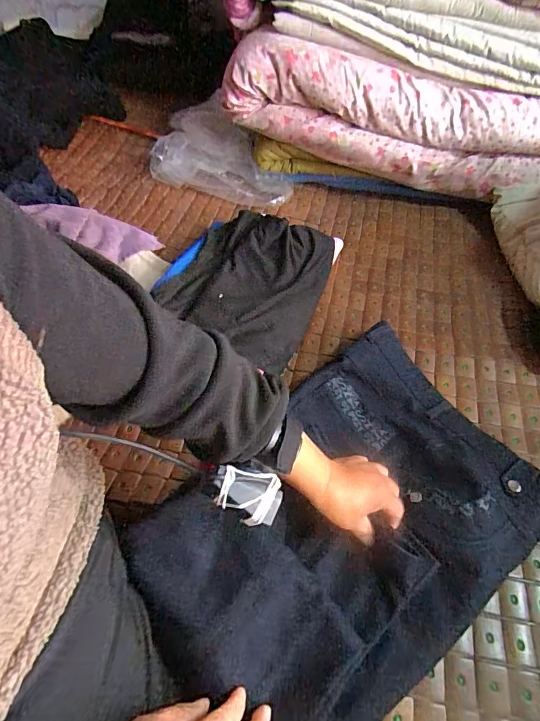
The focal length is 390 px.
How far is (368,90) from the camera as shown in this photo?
25.16 inches

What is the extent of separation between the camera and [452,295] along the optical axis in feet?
2.277

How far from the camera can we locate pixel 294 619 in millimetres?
420

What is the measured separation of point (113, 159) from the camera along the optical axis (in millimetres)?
972

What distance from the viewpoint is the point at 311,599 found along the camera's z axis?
428 millimetres

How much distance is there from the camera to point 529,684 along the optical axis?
40.3cm

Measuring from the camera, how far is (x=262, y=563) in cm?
44.6

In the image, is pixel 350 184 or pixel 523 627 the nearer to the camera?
pixel 523 627

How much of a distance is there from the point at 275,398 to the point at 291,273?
359mm

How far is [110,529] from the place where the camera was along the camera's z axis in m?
0.451

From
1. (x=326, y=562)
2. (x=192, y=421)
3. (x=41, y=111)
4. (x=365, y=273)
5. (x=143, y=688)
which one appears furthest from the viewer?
(x=41, y=111)

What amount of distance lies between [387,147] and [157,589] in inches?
31.37

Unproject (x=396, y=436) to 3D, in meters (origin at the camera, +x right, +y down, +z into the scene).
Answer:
(0.177, 0.098, 0.536)

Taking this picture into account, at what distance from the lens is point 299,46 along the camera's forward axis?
0.664 m

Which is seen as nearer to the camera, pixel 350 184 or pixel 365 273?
pixel 365 273

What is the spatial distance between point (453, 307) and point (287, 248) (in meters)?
0.321

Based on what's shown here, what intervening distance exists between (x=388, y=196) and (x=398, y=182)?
0.164 feet

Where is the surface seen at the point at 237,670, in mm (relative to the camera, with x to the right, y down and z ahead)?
(-23, 270, 402)

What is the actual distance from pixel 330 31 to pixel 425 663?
0.921 m

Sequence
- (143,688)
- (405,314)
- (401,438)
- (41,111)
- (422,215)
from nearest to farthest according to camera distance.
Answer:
(143,688), (401,438), (405,314), (422,215), (41,111)

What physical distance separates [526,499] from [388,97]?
2.261 feet

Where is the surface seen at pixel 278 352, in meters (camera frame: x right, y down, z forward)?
(0.020, -0.019, 0.628)

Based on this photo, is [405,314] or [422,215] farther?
[422,215]
